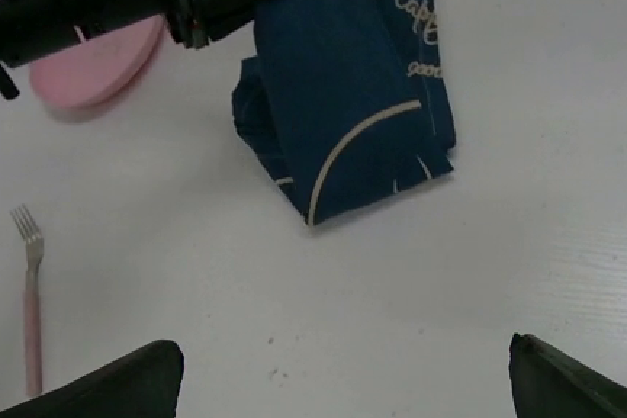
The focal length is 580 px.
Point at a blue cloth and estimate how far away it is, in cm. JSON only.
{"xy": [340, 100], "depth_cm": 41.7}
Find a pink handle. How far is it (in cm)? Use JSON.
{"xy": [31, 296], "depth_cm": 59.8}
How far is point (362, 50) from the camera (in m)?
0.41
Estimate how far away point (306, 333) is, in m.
0.47
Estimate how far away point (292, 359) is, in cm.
46.3
